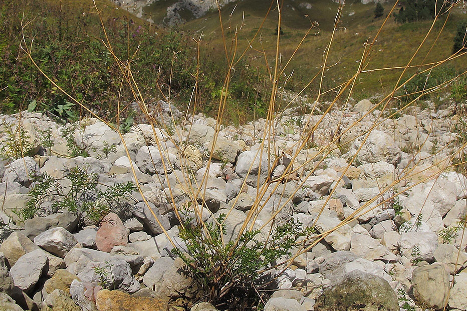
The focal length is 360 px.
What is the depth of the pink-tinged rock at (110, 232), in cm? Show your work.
Edge pixels: (109, 213), (109, 252)
Actual span ≈ 24.4 cm
Span in pixels = 252 - 213 = 39 px
Distance = focal length * actual span / span in pixels = 360 * 24.4 / 39 = 225.2 cm
